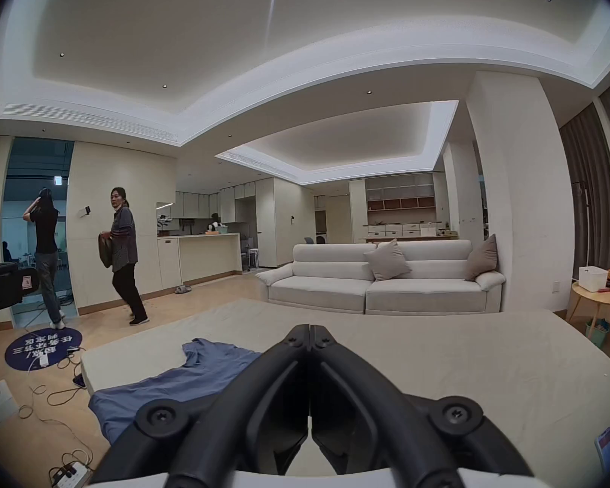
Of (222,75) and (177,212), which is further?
(177,212)

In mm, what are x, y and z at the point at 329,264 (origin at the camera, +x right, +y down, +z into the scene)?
(309, 267, 2730)

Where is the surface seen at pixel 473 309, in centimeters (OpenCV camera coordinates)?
(148.4, 59.5, 146.3)

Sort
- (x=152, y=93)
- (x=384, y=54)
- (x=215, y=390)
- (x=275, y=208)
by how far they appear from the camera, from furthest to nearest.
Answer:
(x=275, y=208) > (x=152, y=93) > (x=384, y=54) > (x=215, y=390)

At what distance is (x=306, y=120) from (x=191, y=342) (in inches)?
105.52

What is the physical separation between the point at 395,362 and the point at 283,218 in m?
5.390

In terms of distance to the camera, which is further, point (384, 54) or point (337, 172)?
point (337, 172)

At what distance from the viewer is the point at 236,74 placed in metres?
1.777

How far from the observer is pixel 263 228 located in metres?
5.601

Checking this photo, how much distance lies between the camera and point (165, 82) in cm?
160.0

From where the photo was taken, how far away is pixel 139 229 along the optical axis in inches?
104.74

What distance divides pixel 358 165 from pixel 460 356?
559.9 centimetres

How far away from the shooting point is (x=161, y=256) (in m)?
3.012

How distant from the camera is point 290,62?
168.4 cm

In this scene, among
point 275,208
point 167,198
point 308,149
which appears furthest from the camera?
point 275,208

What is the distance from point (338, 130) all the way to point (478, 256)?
9.729 ft

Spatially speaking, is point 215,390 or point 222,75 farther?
point 222,75

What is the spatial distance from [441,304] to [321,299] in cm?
119.4

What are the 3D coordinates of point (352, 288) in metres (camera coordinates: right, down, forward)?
(0.491, 0.466, 2.174)

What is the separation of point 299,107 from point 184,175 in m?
3.453

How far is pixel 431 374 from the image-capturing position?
1.681 ft

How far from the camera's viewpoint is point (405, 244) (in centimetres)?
235.7

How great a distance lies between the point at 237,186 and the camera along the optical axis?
19.591 feet
